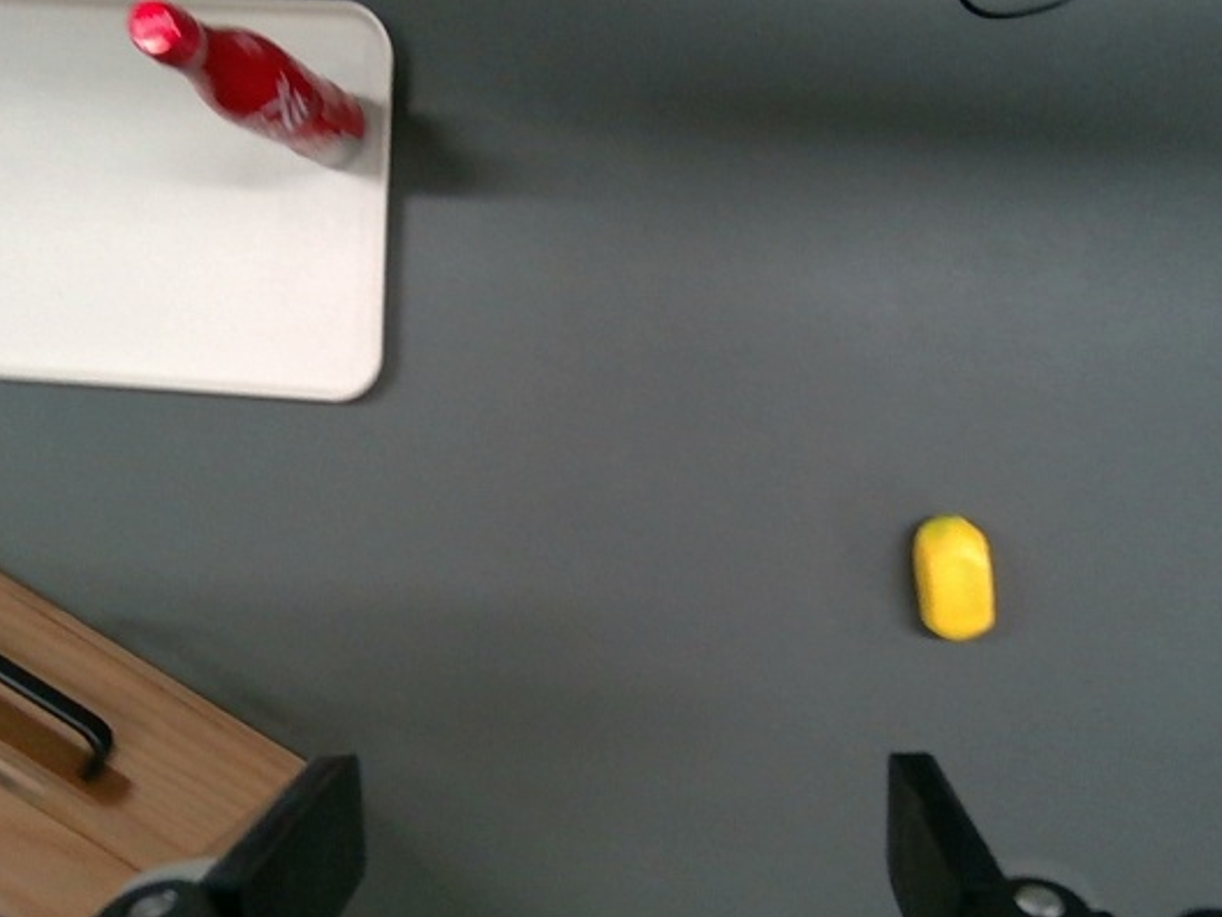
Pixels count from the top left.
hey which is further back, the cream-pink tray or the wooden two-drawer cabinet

The cream-pink tray.

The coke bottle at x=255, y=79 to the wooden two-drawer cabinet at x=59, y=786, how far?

16.3 inches.

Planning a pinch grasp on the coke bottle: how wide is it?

2.0 inches.

